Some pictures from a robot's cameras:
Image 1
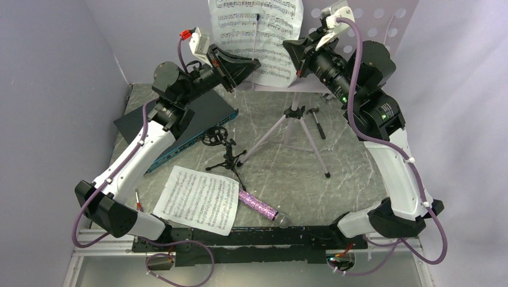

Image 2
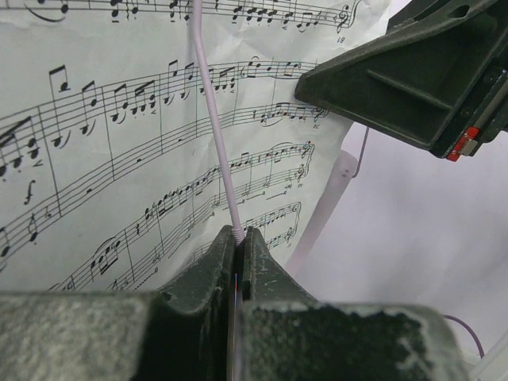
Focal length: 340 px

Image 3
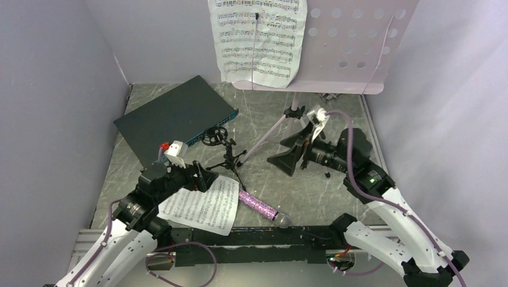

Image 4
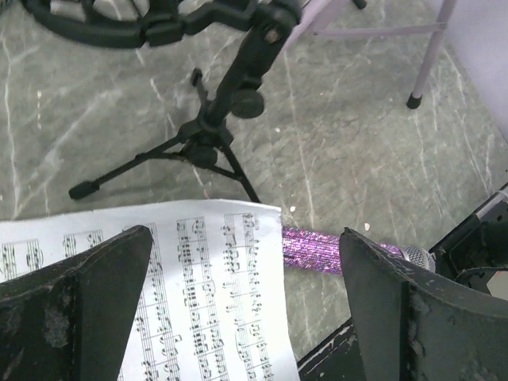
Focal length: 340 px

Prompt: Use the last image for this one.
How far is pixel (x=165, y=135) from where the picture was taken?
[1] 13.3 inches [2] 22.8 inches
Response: [1]

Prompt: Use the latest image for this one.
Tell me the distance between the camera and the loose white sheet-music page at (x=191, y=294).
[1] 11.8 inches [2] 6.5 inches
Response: [1]

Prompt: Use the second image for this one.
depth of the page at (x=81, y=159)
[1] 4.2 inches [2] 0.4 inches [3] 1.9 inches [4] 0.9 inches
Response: [1]

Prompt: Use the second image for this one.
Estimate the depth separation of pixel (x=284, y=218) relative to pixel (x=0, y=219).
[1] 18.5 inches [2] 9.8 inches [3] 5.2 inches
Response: [3]

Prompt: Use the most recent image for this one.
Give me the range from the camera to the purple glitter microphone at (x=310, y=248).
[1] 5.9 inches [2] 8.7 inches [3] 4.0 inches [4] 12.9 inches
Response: [4]

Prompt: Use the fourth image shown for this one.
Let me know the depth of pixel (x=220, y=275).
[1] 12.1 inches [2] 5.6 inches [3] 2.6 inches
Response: [1]

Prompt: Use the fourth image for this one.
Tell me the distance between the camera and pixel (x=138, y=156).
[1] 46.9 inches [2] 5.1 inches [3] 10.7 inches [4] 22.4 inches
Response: [3]

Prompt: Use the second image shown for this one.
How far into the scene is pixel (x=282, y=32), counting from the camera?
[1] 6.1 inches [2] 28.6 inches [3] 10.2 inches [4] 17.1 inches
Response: [1]

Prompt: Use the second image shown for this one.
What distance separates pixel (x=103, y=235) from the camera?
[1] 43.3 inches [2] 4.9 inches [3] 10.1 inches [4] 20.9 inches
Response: [2]

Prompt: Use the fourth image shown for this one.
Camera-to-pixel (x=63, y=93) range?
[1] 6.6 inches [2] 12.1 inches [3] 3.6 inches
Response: [2]

